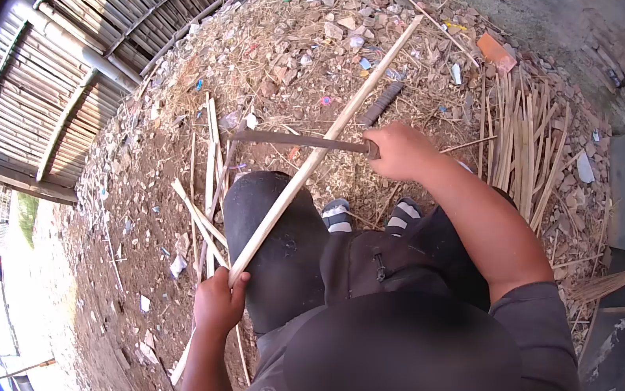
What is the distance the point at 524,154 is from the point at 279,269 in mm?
879

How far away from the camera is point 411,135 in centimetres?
34.4

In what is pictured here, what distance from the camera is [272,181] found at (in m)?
0.419

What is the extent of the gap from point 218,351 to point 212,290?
0.351ft

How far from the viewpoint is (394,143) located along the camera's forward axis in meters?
0.342

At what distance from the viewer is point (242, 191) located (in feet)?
1.368

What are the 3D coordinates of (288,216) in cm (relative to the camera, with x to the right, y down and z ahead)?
(-4.1, 3.5, 40.9)

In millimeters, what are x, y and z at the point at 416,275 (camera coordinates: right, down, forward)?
(119, 91, 250)

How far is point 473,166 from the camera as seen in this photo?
2.388 ft

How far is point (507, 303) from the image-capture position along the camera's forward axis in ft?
0.657

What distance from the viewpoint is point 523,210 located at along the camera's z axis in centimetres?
58.6

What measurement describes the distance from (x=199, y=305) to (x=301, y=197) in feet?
0.867

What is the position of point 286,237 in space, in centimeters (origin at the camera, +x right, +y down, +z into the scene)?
(-4.3, 7.0, 39.9)

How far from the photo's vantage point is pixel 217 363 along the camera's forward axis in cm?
30.9

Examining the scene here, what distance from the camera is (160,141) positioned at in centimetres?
106.3

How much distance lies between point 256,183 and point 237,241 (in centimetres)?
10.7

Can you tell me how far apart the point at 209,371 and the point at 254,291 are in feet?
0.575
